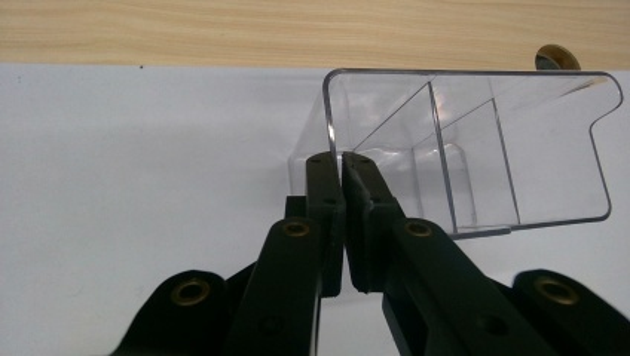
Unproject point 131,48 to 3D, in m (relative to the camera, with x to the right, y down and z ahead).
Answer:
(-0.128, -0.091, 0.223)

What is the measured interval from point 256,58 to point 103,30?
4.16 inches

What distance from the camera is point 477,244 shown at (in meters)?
0.22

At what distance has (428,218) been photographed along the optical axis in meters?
0.21

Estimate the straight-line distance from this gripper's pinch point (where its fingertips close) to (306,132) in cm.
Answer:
10.6

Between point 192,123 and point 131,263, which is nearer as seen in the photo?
point 131,263

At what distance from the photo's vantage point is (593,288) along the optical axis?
8.92 inches

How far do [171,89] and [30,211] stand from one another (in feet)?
0.33

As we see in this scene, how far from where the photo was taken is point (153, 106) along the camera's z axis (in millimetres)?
197

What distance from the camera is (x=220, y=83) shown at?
0.21 metres

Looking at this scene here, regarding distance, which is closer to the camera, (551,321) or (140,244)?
(551,321)

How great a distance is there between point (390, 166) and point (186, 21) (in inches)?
7.13

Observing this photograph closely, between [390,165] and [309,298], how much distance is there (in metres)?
0.17

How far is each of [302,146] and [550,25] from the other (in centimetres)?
27.9

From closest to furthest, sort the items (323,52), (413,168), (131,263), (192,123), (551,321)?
(551,321), (131,263), (192,123), (413,168), (323,52)

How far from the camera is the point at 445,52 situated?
274mm

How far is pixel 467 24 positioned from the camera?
0.934 ft

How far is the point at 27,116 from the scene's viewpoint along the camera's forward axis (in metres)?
0.18

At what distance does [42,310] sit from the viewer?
16.4cm

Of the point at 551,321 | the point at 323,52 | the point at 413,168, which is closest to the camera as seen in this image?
the point at 551,321

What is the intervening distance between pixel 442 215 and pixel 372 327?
0.280 feet

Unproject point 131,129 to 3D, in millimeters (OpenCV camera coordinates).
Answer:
(-110, -29, 192)

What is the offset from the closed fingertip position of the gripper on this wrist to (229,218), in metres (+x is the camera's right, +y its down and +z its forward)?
(-0.061, 0.022, 0.080)

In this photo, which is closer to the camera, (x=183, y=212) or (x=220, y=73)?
(x=183, y=212)

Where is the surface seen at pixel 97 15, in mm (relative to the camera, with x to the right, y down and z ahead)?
(-152, -114, 223)

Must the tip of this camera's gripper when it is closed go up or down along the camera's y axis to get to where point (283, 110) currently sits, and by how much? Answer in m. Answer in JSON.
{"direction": "up", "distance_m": 0.047}

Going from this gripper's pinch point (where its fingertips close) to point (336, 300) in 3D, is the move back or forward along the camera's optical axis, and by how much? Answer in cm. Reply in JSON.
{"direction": "forward", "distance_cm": 8.1}
